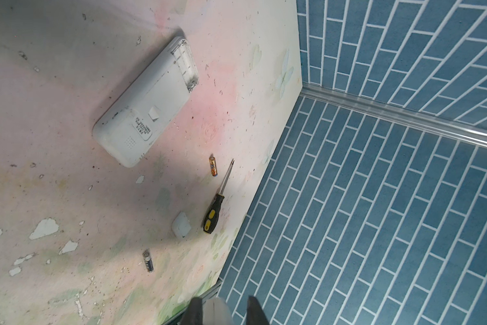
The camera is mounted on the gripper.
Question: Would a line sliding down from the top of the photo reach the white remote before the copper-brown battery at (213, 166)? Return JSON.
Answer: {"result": "yes"}

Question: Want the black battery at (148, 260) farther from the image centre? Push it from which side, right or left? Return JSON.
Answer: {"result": "right"}

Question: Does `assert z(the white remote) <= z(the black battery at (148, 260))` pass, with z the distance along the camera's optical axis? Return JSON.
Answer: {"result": "yes"}

